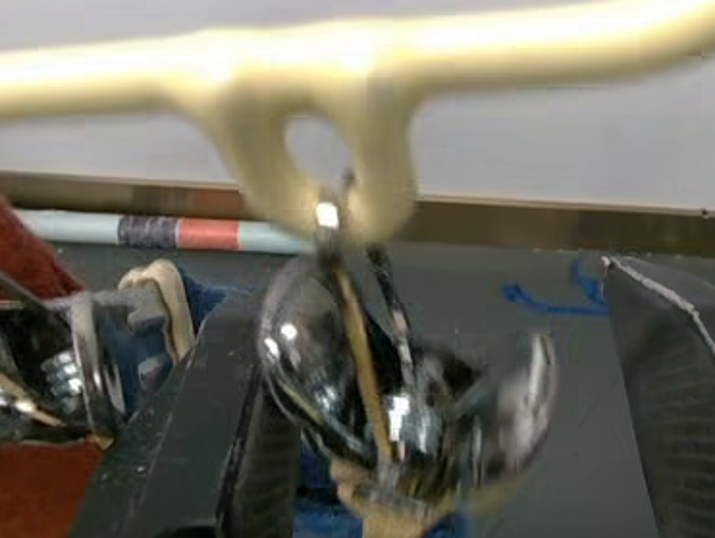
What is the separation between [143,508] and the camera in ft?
0.210

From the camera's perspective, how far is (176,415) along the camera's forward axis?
0.072 m

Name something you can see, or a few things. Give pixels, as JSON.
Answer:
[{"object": "empty metal clip", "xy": [394, 403]}]

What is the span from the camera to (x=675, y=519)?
82 mm

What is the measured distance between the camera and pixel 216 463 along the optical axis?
0.067 meters

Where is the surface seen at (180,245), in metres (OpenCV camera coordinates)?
(-0.257, -0.035, 1.110)

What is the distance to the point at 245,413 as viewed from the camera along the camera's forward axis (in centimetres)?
7.1

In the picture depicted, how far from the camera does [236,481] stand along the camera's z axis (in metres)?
0.066

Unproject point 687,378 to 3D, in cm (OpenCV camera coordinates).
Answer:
(3.5, 1.1, 7.8)

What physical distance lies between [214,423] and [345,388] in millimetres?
19

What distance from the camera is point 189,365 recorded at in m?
0.077

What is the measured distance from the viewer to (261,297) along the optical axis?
83mm
